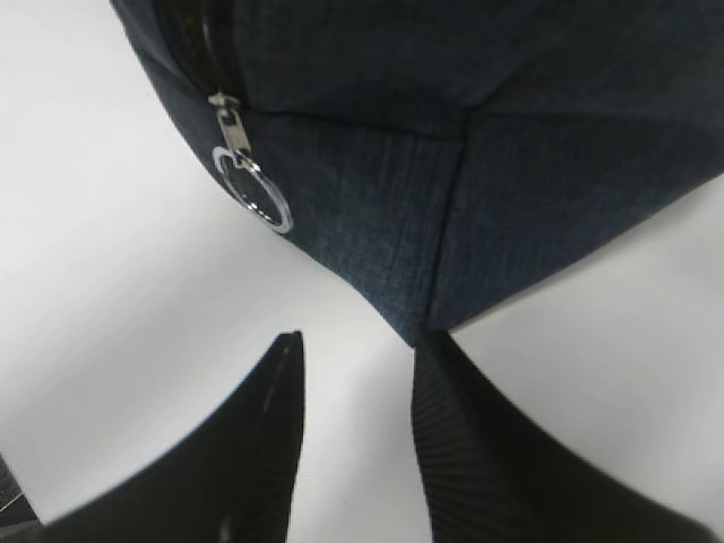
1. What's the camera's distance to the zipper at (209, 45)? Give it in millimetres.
106
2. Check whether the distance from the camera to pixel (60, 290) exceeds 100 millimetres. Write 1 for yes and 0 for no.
1
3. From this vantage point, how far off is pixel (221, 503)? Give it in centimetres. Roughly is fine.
6
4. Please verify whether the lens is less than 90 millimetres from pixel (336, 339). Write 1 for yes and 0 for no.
0
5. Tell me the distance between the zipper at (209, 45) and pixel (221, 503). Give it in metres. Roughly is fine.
0.08
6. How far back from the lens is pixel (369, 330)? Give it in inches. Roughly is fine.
8
